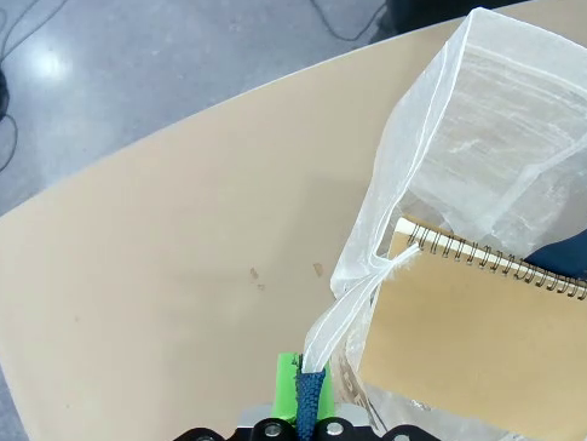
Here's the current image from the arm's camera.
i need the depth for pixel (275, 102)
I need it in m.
0.42

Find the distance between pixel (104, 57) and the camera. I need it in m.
1.45

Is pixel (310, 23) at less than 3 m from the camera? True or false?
True

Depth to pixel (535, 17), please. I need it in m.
0.42

